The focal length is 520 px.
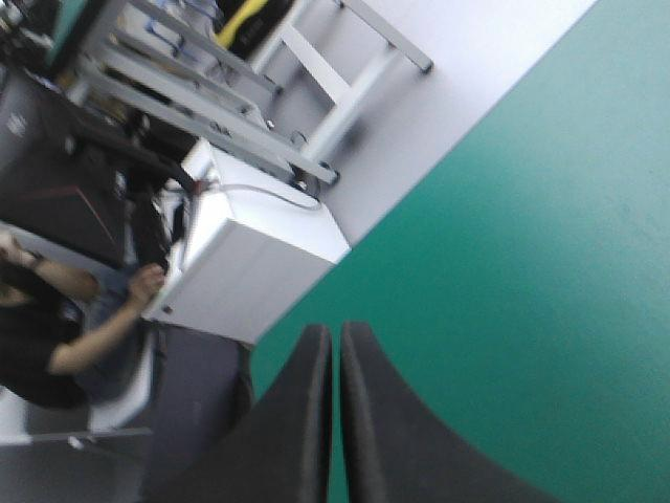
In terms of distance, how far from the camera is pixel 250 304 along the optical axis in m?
1.57

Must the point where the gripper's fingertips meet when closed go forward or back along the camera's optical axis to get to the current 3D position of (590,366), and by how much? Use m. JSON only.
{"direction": "forward", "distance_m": 0.258}

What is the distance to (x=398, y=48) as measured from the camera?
6.019 feet

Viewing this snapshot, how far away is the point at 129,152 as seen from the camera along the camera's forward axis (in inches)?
52.81

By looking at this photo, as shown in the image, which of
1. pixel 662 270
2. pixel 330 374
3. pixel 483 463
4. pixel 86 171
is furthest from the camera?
pixel 86 171

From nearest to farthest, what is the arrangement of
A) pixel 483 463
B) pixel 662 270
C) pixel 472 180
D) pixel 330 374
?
pixel 483 463 < pixel 330 374 < pixel 662 270 < pixel 472 180

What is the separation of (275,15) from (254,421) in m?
3.20

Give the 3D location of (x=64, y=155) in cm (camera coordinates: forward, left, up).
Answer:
(127.8, 65.1, 17.1)

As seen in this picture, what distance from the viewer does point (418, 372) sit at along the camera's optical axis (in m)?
0.48

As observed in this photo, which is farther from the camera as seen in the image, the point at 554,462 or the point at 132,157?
the point at 132,157

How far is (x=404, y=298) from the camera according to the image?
527 millimetres

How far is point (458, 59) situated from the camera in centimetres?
181.0

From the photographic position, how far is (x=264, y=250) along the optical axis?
4.776 ft

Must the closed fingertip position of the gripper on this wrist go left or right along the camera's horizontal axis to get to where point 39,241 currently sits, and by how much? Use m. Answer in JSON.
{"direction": "left", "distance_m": 0.597}

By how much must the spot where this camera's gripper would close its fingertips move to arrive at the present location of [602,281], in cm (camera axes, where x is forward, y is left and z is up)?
(27.5, -20.4, -1.1)

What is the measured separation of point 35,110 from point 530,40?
1412 millimetres

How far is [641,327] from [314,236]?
134.6 cm

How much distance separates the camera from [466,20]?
185.5 cm

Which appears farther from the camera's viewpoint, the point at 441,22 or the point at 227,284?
the point at 441,22

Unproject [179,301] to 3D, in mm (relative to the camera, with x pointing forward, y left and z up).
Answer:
(1454, 423, -212)

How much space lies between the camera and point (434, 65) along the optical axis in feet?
6.20

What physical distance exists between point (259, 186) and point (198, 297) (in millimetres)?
445

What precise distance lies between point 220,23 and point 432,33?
1.73 meters

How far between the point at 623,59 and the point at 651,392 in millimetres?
278

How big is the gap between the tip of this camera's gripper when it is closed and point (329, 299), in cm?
49.2

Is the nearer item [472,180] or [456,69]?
[472,180]

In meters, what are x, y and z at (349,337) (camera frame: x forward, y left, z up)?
(0.106, -0.004, -0.023)
